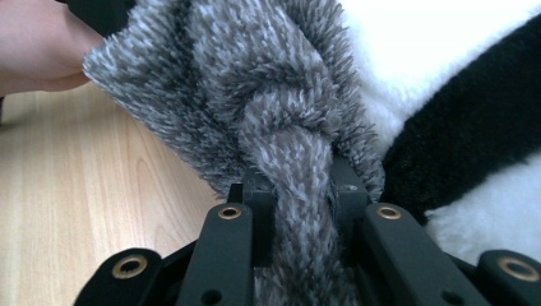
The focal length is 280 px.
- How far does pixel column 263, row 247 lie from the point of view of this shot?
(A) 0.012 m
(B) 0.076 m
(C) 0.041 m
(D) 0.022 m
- (B)
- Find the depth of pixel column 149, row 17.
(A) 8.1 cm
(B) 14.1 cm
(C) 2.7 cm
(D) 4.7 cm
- (A)
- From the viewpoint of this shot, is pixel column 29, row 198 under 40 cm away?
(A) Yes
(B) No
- (A)
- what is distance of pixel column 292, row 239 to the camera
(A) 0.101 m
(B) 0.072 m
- (B)
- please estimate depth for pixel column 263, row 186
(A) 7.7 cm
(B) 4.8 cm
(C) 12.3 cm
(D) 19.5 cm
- (A)
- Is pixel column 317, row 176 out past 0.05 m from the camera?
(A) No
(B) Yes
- (B)
